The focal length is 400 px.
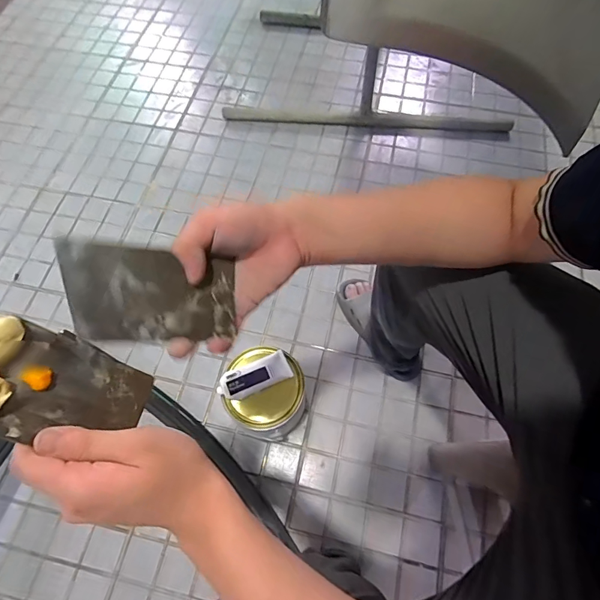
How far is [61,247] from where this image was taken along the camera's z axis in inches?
11.10

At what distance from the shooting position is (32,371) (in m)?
0.279

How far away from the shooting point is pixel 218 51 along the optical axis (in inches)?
61.15

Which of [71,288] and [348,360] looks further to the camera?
[348,360]

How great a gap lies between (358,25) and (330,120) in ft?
3.070

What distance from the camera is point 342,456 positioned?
2.965 feet

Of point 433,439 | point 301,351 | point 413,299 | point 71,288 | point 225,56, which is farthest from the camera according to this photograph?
point 225,56

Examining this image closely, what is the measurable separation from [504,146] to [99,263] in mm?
1445

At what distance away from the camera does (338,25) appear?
1.581 ft

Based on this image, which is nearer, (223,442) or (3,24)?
(223,442)

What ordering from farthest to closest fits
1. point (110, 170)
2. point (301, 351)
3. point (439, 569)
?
point (110, 170) > point (301, 351) > point (439, 569)

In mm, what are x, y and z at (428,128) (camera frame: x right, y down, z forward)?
(442, -592, 1365)

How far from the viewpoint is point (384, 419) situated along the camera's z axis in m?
0.934

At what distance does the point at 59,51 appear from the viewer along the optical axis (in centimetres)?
161.0

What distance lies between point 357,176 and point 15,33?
63.00 inches

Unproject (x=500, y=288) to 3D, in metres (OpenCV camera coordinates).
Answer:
(0.229, -0.013, 0.457)

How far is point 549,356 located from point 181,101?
1.439m

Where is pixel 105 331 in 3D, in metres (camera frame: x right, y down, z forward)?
(-0.137, 0.022, 0.288)

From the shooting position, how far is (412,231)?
0.373 meters

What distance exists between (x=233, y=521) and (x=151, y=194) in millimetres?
1120

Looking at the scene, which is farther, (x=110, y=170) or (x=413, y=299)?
(x=110, y=170)

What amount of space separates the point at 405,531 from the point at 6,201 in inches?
55.84

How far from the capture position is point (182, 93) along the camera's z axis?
145.8 centimetres
